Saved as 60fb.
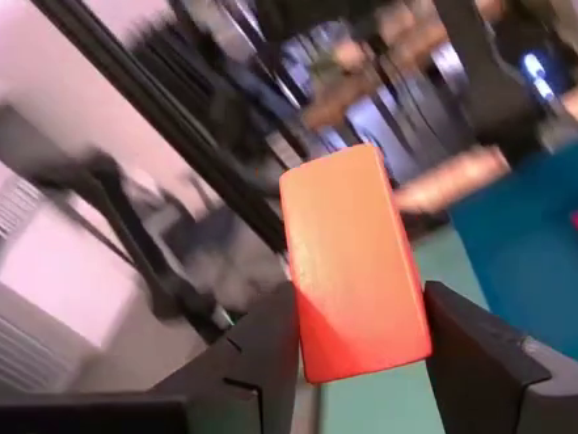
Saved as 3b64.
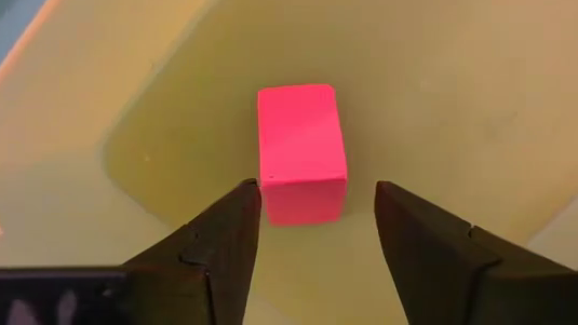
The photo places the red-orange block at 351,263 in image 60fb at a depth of ten centimetres.
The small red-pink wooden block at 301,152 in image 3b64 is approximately three centimetres in width.
